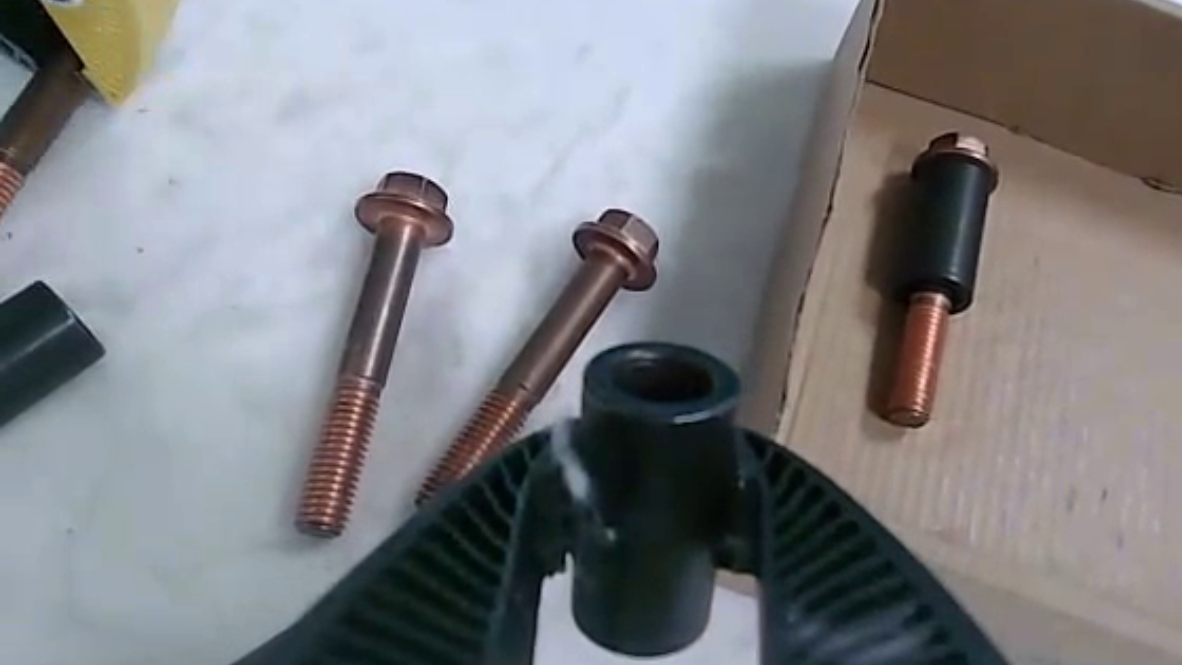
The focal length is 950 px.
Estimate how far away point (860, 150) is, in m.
0.280
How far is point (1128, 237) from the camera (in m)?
0.288
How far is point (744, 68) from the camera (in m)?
0.286
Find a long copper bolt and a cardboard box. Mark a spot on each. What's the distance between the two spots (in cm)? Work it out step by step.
Long copper bolt: pixel (955, 176), depth ≈ 25.5 cm
Cardboard box: pixel (1123, 486), depth ≈ 24.8 cm
Gap across the image ≈ 9.2 cm
Depth gap = 25.5 − 24.8 = 0.7 cm
Straight-line distance = √(gap across the image² + depth gap²) = √(9.2² + 0.7²) = 9.2 cm
